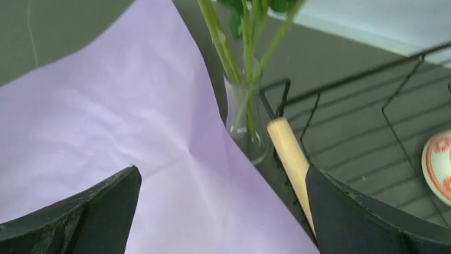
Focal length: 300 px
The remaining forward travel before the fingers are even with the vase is 6.6 inches.
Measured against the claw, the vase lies right.
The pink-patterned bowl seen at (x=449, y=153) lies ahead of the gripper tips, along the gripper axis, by 5.7 inches.
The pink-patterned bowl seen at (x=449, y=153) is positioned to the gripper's right.
